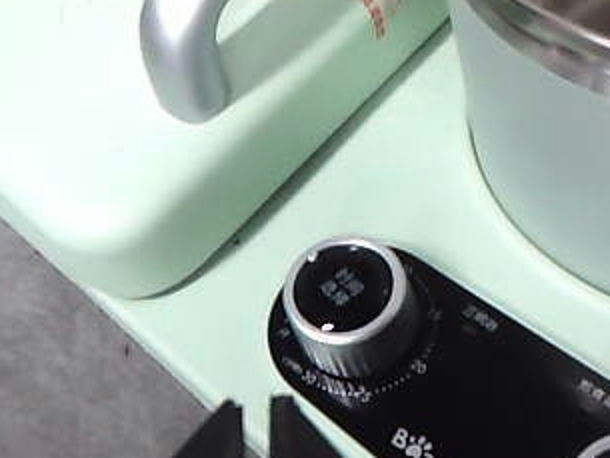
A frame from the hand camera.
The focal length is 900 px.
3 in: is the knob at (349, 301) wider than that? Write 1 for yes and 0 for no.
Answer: 0
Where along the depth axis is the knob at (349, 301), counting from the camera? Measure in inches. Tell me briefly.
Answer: The camera is separated from the knob at (349, 301) by 9.1 in.
